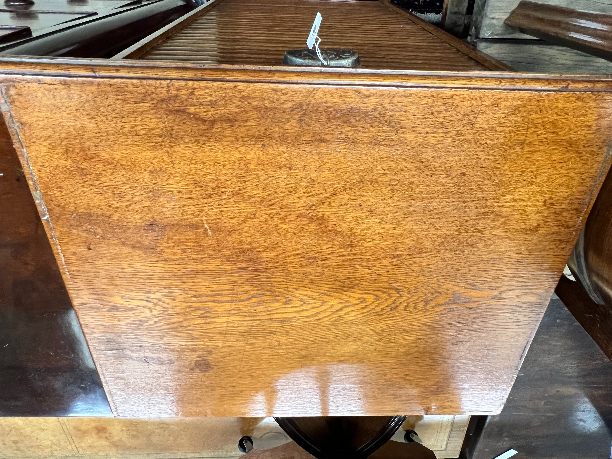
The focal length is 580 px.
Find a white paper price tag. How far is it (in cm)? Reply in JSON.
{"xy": [314, 30], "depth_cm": 51.0}
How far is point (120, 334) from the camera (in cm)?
58.2
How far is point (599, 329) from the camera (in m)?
0.641
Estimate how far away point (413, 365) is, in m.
0.625
